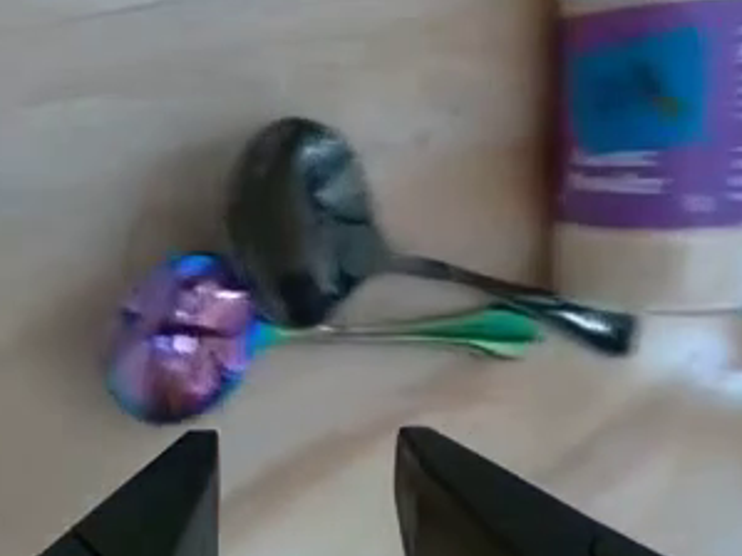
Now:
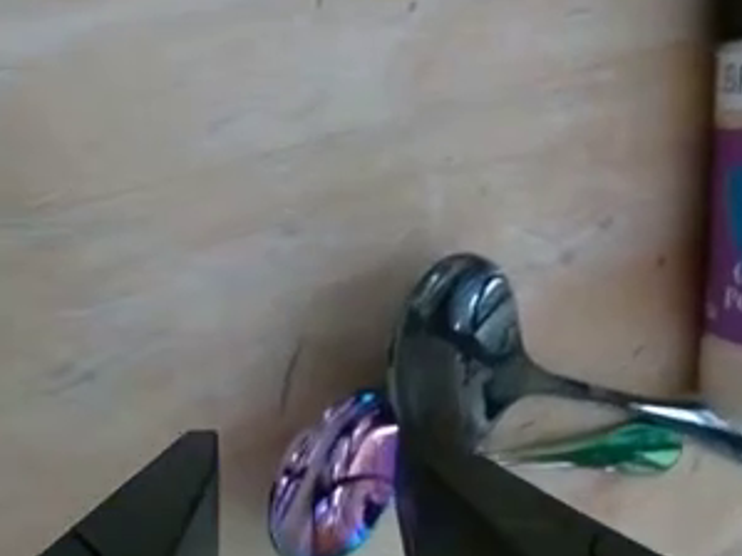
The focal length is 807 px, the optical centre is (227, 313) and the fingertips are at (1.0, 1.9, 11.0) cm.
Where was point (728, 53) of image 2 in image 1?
out of view
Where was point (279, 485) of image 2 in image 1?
[114, 332]
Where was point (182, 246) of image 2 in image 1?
[15, 103]
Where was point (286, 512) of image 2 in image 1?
[124, 358]
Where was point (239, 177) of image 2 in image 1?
[72, 35]
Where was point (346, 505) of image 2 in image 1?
[193, 357]
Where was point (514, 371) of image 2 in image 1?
[369, 246]
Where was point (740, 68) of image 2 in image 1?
out of view
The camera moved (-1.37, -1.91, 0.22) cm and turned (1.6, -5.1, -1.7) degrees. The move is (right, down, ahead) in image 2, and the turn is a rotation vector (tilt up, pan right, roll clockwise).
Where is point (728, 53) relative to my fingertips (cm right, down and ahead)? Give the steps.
In image 1: out of view, so can't triangulate
Depth by eye: about 16.9 cm
Right of the camera = (x - centre x) * depth / focal length = (728 - 227) * 16.9 / 807 = 10.5 cm
Down from the camera = (y - centre y) * depth / focal length = (53 - 313) * 16.9 / 807 = -5.4 cm
From the fingertips = (right, down, depth) - fingertips = (10.5, -5.4, 16.9) - (1.0, 1.9, 11.0) = (9.5, -7.3, 5.9) cm
If I closed now, would that point be between the fingertips? no
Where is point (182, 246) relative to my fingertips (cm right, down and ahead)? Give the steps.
In image 1: (15, 103)
Lens distortion: small
Corrected for the turn = (15, 103) rotated by (-1.6, 5.1, 1.7) degrees = (97, 126)
Disparity in y = 126 - 246 = -120 px
Pixels from centre = 126 - 313 = -187 px
Depth = (focal length * move down - pixels from centre * move ahead) / disparity = (807 * (-1.91) - (-187) * 0.22) / (-120) = (-1541.37 - (-41.14)) / (-120) = -1500.23 / (-120) = 12.5 cm
Right of the camera = (x - centre x) * depth / focal length = (182 - 227) * 12.5 / 807 = -0.7 cm
Down from the camera = (y - centre y) * depth / focal length = (246 - 313) * 12.5 / 807 = -1.0 cm
From the fingertips = (right, down, depth) - fingertips = (-0.7, -1.0, 12.5) - (1.0, 1.9, 11.0) = (-1.7, -2.9, 1.5) cm
If I closed now, would that point be between the fingertips? no
